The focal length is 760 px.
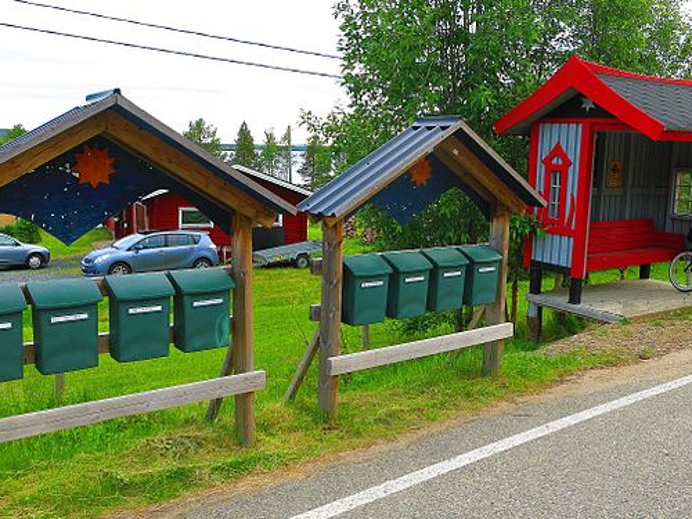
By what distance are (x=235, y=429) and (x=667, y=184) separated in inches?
393

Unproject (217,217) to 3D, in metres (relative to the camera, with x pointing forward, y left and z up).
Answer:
(5.70, 0.96, 0.31)

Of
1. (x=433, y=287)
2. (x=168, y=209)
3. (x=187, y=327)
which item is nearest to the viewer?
(x=187, y=327)

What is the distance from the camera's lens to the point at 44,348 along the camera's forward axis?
4.89m

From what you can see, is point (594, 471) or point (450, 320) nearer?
point (594, 471)

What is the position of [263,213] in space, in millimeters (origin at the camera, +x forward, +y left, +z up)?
(5644, 611, 340)

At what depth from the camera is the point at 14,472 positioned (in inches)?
201

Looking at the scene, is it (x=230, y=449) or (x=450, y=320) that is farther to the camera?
(x=450, y=320)

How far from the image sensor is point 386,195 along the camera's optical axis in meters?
6.58

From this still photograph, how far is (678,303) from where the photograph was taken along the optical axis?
1103 cm

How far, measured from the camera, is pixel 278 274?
24.3 m

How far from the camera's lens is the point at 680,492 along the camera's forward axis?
494 cm

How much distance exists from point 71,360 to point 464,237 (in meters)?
6.94

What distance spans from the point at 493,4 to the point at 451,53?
884 millimetres

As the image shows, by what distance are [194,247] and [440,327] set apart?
45.8ft

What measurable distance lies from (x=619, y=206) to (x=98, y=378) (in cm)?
852

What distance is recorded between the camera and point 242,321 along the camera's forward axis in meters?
5.75

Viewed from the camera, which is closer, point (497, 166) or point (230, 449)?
point (230, 449)

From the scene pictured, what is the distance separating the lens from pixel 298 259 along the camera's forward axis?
26.1m

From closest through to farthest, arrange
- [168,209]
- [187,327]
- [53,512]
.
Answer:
[53,512], [187,327], [168,209]

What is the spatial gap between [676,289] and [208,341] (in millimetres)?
8935

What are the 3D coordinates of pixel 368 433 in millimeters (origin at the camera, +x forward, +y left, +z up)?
(5916, -179, -1361)

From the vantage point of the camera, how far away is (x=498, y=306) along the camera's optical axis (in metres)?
7.42
